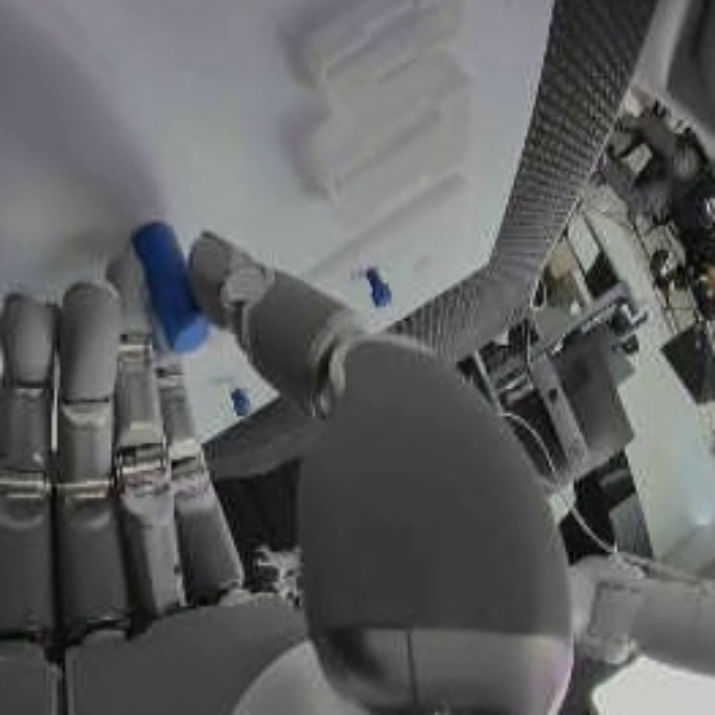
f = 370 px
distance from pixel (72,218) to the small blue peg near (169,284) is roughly 4.2 cm
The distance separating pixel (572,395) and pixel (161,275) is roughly 155.8 cm.
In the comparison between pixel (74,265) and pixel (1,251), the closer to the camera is pixel (1,251).
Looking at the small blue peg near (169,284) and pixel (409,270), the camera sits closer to the small blue peg near (169,284).
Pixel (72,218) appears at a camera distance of 9.7 cm.
